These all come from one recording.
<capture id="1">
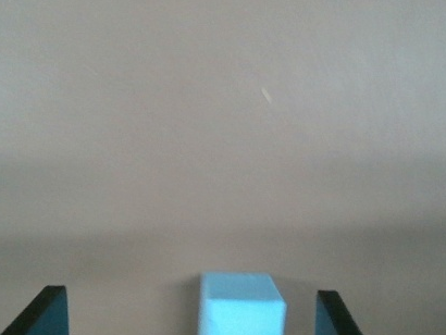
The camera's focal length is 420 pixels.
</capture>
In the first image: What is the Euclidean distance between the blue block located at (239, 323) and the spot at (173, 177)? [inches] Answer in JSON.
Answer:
{"result_in": 5.0}
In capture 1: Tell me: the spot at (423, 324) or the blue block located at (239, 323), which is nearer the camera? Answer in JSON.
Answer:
{"result": "blue block located at (239, 323)"}
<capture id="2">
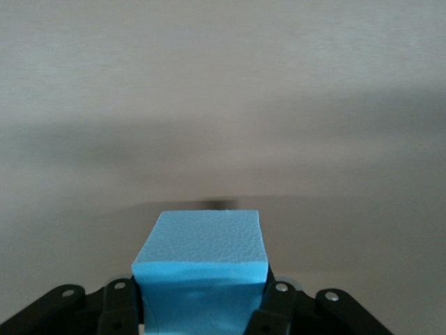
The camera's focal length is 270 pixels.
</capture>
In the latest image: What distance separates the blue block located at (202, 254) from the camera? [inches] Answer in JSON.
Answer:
{"result_in": 4.6}
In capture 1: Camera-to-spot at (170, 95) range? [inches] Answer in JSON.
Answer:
{"result_in": 13.8}
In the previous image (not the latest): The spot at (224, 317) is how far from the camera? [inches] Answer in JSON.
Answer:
{"result_in": 12.3}
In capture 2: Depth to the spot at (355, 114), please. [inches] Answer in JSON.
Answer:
{"result_in": 6.8}
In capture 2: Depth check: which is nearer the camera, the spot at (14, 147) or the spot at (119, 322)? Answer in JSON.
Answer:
{"result": "spot at (119, 322)"}
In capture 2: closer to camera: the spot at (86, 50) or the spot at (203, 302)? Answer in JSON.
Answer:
{"result": "spot at (203, 302)"}
